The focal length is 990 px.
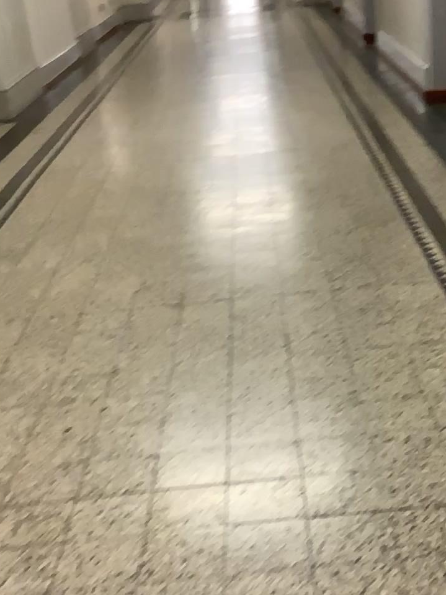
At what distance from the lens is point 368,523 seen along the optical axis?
2390mm

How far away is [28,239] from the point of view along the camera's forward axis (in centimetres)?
501

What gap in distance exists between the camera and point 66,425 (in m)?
3.08

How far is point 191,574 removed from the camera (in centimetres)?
228

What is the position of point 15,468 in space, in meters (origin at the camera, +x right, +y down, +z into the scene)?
(-0.59, 0.49, 2.86)

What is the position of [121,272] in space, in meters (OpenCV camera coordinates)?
(-0.44, -0.11, 4.39)

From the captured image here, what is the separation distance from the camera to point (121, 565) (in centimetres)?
234

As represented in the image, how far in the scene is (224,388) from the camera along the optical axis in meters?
3.19

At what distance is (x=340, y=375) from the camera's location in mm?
3190

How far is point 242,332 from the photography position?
360 centimetres

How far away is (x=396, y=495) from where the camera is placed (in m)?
2.49
